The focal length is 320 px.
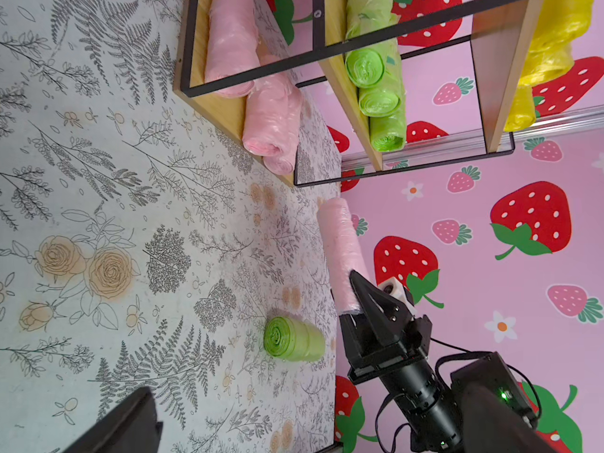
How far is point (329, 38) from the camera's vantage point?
11.37 inches

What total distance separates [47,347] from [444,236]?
2.518 feet

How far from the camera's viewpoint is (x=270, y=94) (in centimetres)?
43.7

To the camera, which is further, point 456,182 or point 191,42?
point 456,182

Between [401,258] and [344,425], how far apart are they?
1.255ft

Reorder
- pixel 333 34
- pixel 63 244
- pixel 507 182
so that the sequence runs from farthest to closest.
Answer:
pixel 507 182 → pixel 333 34 → pixel 63 244

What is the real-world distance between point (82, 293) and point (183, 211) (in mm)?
122

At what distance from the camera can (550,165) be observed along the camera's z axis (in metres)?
0.739

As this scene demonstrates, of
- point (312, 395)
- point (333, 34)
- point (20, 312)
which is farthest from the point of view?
point (312, 395)

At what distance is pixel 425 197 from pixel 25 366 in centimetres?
81.9

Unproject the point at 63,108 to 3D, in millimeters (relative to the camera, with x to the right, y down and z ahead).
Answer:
(-178, -83, 244)

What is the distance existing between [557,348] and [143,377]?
0.730 m

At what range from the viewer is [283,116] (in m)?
0.446

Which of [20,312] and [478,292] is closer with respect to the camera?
[20,312]

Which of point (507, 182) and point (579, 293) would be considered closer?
point (579, 293)

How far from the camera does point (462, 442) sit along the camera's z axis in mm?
333

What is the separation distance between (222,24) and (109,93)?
0.529 feet

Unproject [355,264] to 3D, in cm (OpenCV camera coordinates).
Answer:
(6.1, 4.0, 36.1)

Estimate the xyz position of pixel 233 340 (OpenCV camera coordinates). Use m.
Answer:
(-0.084, 0.131, 0.402)

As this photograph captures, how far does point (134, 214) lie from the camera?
0.952 feet

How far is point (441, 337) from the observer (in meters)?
0.704

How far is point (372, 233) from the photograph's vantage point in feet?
2.811

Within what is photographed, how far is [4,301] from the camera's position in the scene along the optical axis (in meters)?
0.204
